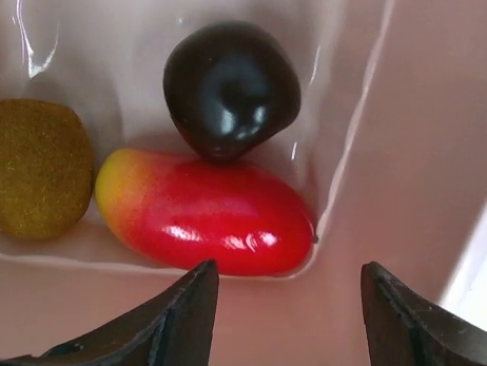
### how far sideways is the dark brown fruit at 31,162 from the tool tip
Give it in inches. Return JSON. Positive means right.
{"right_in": -4.6}

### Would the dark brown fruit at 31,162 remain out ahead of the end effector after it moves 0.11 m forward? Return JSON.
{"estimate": false}

